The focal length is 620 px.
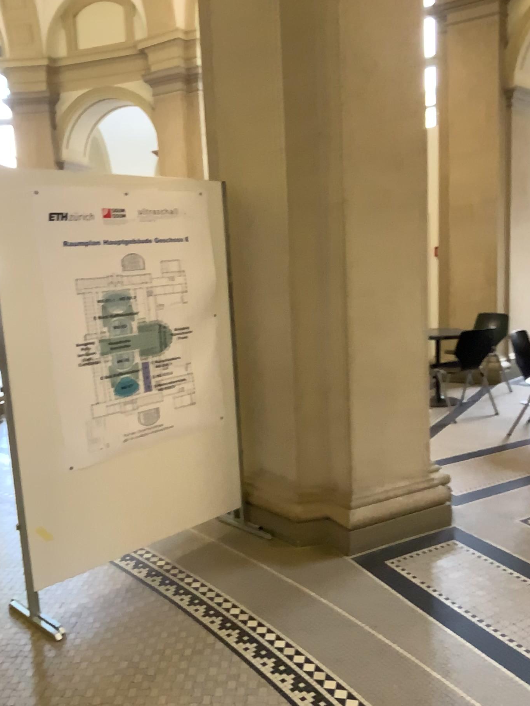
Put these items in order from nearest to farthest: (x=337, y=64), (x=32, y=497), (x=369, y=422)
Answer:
(x=32, y=497) < (x=337, y=64) < (x=369, y=422)

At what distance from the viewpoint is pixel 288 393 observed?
335cm

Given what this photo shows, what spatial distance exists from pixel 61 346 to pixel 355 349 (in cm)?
142

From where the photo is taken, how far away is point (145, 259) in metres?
2.97

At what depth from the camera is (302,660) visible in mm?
2369

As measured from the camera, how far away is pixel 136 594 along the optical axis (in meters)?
2.91

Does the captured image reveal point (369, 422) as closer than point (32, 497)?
No

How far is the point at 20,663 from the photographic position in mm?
2443

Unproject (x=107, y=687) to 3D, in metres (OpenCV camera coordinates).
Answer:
(-0.58, 1.22, 2.29)

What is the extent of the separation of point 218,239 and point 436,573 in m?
2.00

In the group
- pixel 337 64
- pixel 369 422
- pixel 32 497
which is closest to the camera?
pixel 32 497

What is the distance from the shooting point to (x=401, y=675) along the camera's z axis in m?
2.26

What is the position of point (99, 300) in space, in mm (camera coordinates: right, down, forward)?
(-749, -238, 2828)

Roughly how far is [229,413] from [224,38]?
2003mm

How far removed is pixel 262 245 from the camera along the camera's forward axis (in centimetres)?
333

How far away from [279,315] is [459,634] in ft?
5.58

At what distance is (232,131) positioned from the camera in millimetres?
3358

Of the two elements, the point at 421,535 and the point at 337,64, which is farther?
the point at 421,535

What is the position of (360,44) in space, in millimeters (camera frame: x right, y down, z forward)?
(460, -1483, 3003)

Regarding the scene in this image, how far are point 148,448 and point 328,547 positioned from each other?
3.49 ft

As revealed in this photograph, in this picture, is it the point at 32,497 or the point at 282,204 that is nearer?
the point at 32,497

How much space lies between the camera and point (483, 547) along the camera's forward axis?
318 centimetres

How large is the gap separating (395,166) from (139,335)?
1.53 metres
